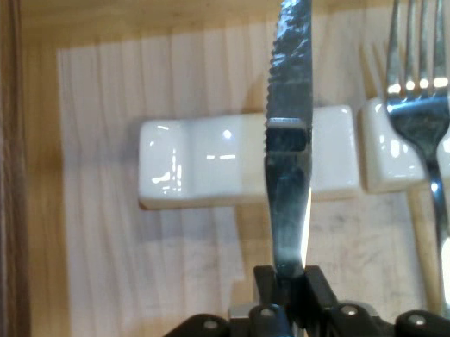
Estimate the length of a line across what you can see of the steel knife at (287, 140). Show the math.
Real size ≈ 1.4 cm
Opposite edges: (266, 140), (311, 141)
Apparent size = √((311 − 266)² + (141 − 140)²) = 45 px
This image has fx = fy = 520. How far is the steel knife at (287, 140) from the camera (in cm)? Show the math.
Distance = focal length × real size / apparent size = 520 × 1.4 / 45 = 16.2 cm
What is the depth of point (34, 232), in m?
0.28
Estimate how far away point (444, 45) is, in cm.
24.2
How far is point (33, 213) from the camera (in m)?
0.28
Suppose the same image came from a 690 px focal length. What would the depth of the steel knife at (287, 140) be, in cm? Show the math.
Distance = focal length × real size / apparent size = 690 × 1.4 / 45 = 21.5 cm
